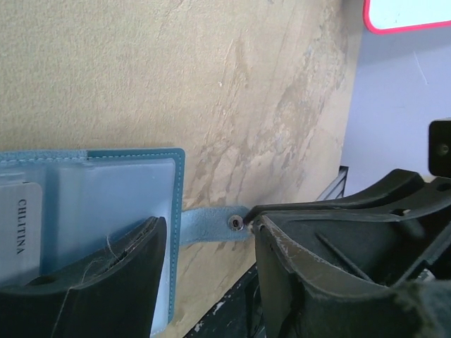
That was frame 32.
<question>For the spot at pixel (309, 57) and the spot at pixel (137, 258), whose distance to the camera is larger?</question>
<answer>The spot at pixel (309, 57).</answer>
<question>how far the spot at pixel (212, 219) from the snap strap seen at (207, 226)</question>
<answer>0.7 cm.</answer>
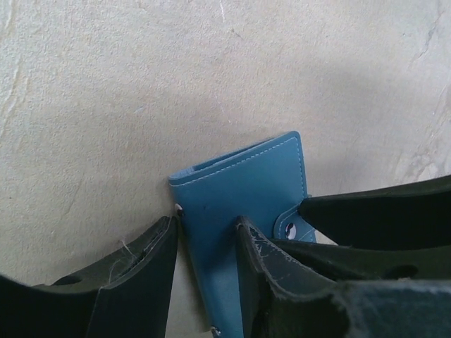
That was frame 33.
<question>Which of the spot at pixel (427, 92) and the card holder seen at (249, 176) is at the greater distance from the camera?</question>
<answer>The spot at pixel (427, 92).</answer>
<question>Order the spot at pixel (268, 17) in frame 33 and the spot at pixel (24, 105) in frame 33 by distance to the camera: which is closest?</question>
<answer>The spot at pixel (24, 105) in frame 33.</answer>
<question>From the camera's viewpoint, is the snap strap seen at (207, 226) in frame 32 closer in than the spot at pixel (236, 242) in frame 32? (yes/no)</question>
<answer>Yes.</answer>
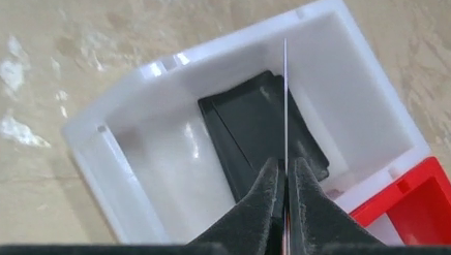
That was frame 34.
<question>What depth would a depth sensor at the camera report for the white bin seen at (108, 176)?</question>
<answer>25.1 cm.</answer>
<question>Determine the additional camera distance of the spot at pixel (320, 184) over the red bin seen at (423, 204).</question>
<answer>4.4 cm.</answer>
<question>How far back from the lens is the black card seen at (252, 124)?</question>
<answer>31.8 cm.</answer>
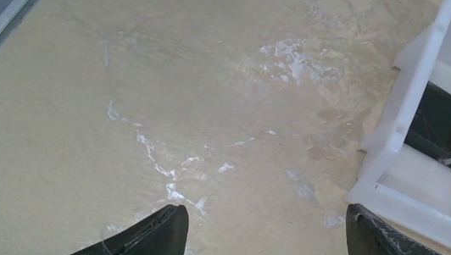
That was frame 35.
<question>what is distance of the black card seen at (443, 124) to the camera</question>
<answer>31.7 cm.</answer>
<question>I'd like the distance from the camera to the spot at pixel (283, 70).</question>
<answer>33.7 cm.</answer>
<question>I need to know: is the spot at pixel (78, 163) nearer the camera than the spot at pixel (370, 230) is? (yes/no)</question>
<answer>No.</answer>
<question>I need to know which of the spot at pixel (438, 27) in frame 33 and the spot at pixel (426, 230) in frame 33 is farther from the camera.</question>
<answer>The spot at pixel (438, 27) in frame 33.</answer>
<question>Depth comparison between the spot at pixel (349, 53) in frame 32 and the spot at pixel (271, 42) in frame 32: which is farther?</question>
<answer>The spot at pixel (349, 53) in frame 32.</answer>
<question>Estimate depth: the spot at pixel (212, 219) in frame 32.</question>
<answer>21.2 cm.</answer>
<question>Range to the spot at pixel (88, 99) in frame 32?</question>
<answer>11.8 cm.</answer>
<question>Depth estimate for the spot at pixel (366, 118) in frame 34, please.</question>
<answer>28.8 cm.</answer>
